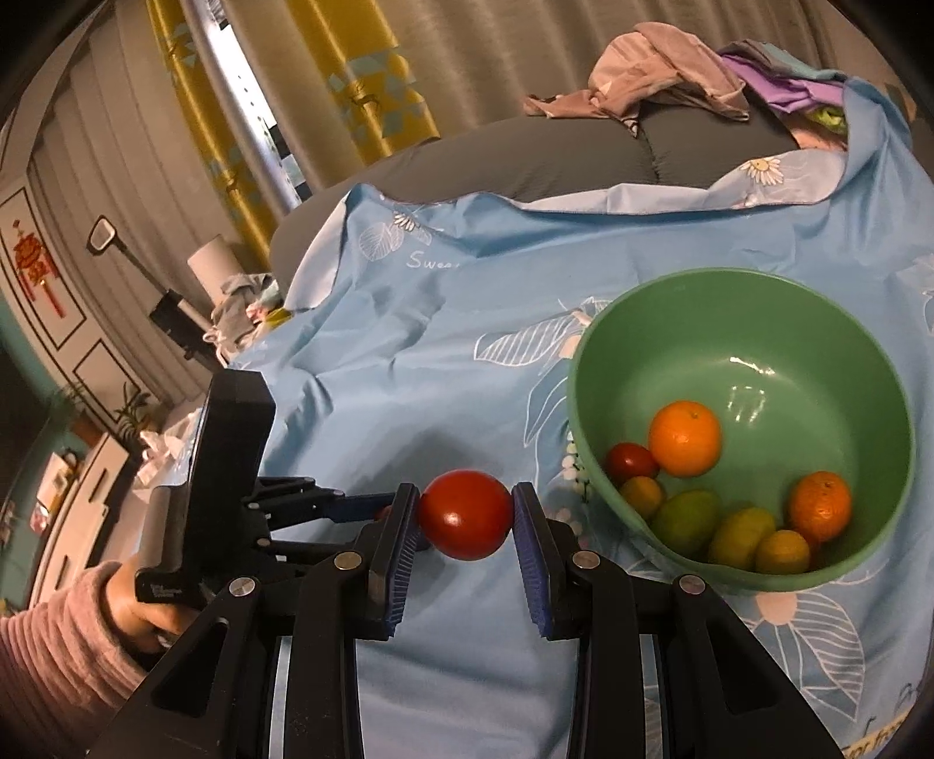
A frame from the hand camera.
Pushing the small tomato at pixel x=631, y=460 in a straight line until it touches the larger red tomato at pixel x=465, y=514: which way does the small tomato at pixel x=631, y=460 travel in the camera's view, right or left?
Left.

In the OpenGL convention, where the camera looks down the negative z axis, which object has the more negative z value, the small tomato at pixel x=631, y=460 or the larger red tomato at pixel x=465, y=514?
The small tomato.

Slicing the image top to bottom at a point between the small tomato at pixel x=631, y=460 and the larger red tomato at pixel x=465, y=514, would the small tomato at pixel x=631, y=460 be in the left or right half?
Right.

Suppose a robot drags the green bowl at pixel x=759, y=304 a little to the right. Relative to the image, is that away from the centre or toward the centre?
Away from the centre.

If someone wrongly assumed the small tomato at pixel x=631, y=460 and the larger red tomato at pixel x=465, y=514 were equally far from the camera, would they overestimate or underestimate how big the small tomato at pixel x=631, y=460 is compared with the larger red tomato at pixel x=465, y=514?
Underestimate.

